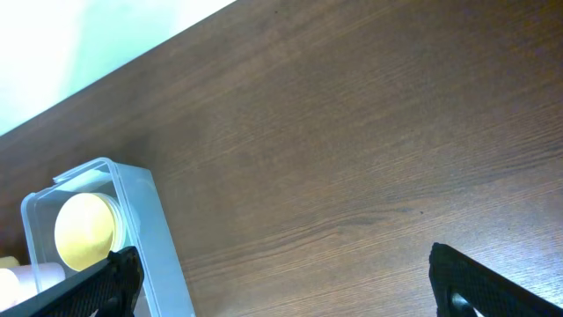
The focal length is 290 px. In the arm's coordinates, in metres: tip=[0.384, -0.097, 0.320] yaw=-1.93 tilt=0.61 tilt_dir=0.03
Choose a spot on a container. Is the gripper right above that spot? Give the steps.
Container: pixel (120, 180)
Spot straight below the gripper: (338, 209)
Gap right in the picture ≈ -0.302 m
Gap up in the picture ≈ 0.040 m
Picture right, in the arm's axes = (cos(yaw), sin(yaw)) = (cos(-1.93), sin(-1.93)) = (-0.352, -0.936)
Picture up, in the arm's axes = (-sin(yaw), cos(yaw)) = (0.936, -0.352)
Move = gap right * picture right + gap up * picture up = -0.302 * (-0.352, -0.936) + 0.040 * (0.936, -0.352) = (0.144, 0.269) m
New position = tip + move = (0.384, -0.097) + (0.144, 0.269) = (0.528, 0.172) m
Length of the move = sqrt(0.144^2 + 0.269^2) = 0.305 m
Lined up (within 0.02 m)? 0.305 >= 0.02, so no
